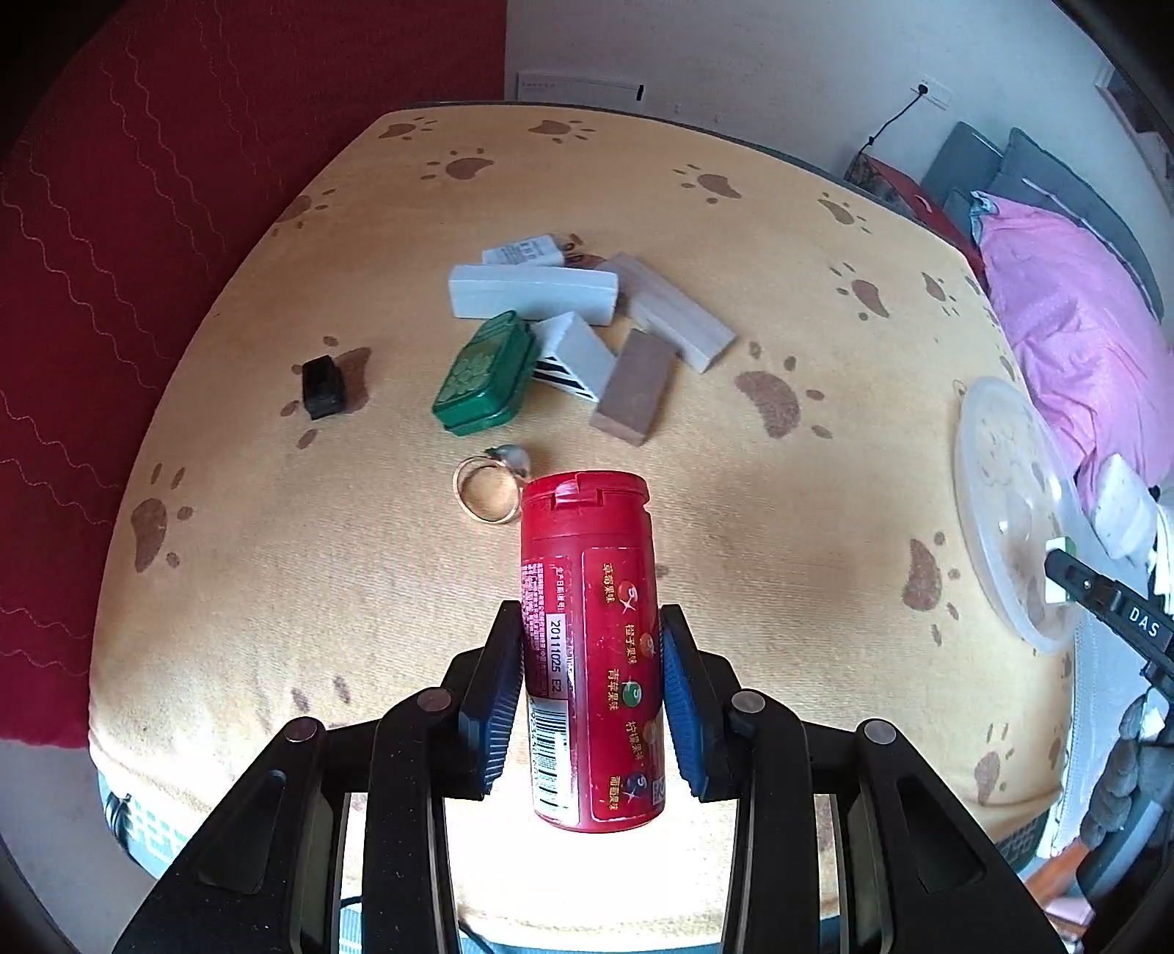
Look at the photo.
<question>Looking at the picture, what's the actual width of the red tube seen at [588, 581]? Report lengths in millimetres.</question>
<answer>around 32 millimetres</answer>
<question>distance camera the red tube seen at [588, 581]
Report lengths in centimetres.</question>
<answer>around 9.9 centimetres</answer>
